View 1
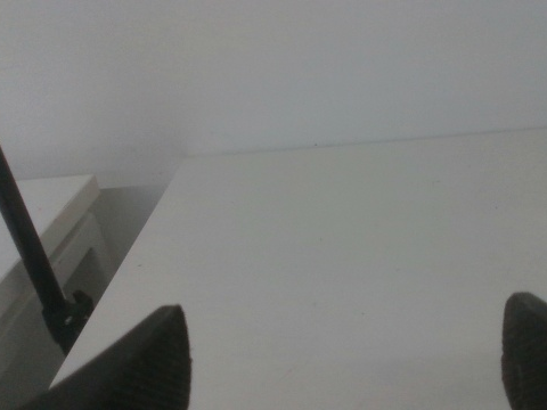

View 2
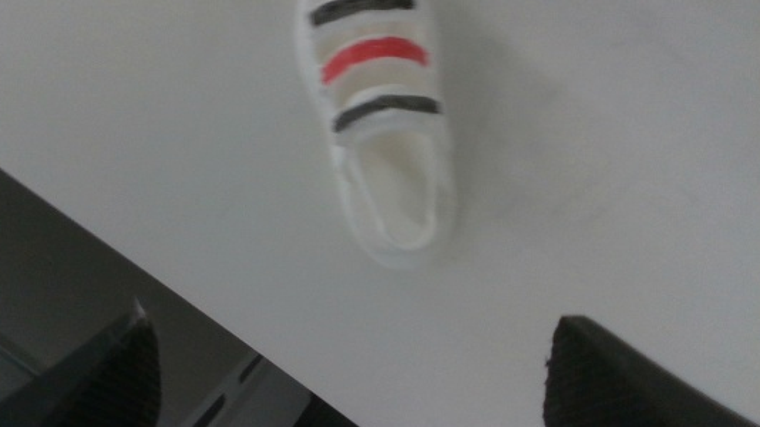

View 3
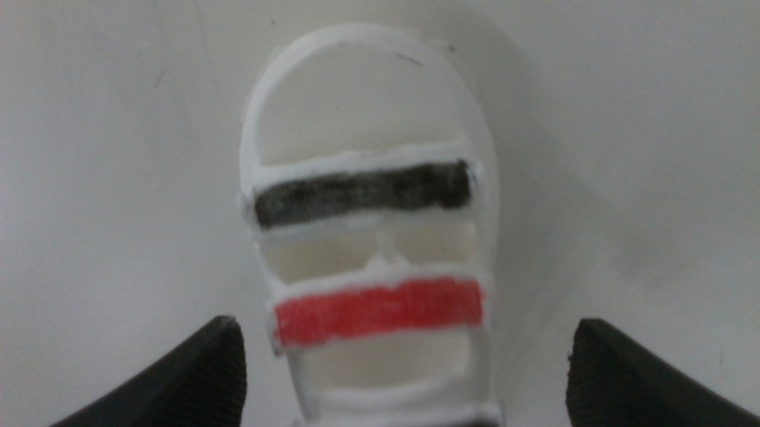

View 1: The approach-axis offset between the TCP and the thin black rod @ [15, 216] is 30 cm.
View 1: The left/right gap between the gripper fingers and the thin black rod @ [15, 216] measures 27 cm to the left.
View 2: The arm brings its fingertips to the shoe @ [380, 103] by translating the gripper 2 cm to the right, 2 cm up and 13 cm forward.
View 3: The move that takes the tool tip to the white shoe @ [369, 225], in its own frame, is 1 cm to the left, 4 cm up and 2 cm back.
